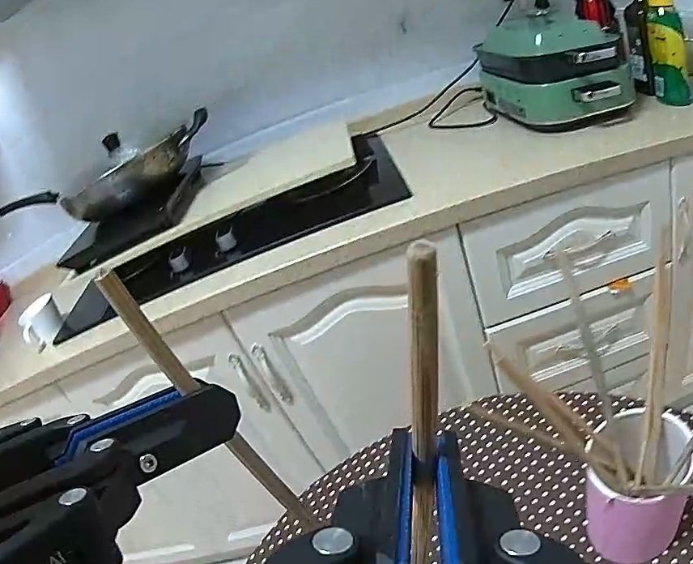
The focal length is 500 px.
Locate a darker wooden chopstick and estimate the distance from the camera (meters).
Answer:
(423,328), 0.104 meters

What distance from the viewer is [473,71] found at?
44.82 inches

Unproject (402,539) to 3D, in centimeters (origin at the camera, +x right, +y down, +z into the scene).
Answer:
(0.8, 4.3, 7.6)

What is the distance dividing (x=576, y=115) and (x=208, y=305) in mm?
708

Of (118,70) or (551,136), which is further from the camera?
(118,70)

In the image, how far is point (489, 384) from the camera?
0.924 m

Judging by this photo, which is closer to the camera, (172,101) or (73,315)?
(73,315)

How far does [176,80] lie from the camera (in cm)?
113.4

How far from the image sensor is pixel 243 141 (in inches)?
48.12

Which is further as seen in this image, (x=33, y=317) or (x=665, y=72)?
(x=33, y=317)

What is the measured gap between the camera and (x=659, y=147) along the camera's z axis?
2.270 ft

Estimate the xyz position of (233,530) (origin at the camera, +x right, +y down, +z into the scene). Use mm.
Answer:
(-300, 606, 1119)

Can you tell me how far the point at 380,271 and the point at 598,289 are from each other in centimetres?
40.8

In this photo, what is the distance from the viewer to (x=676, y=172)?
2.354 ft

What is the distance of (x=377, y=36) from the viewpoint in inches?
43.66

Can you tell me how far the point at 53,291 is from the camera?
116.9cm

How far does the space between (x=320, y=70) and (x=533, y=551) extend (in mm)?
1222

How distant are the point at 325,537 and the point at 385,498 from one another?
0.016 meters
